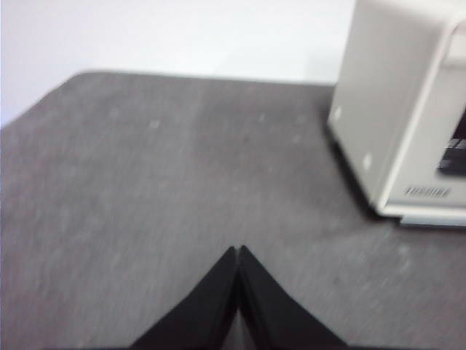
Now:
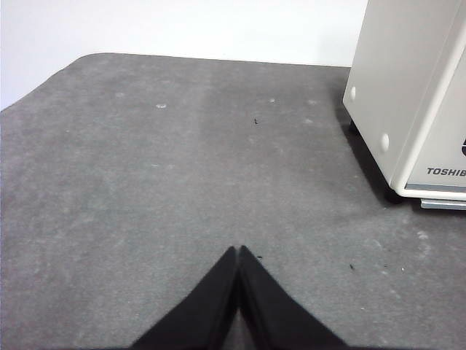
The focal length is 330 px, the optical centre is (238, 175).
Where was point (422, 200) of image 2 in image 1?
[401, 217]
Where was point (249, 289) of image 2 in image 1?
on the gripper
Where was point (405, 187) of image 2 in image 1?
[386, 204]
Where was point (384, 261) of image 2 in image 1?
[366, 274]
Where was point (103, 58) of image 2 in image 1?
[97, 76]
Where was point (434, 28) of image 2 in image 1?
[408, 58]
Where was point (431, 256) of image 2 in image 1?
[410, 270]
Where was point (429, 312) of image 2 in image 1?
[409, 322]
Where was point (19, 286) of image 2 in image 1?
[19, 302]
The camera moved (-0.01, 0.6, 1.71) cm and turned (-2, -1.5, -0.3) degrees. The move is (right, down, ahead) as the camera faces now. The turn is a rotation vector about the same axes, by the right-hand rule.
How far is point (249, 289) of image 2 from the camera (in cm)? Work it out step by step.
Same point in image 1: it moves with the camera, so can't triangulate
Estimated depth ~ 8.9 cm
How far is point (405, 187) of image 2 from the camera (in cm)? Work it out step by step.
Same point in image 1: (386, 204)
Lens distortion: small
Corrected for the turn = (386, 204) rotated by (2, 1.5, 0.3) degrees = (396, 194)
Disparity in x = 396 - 405 = -9 px, too small to triangulate
Estimated depth ~ 30.2 cm
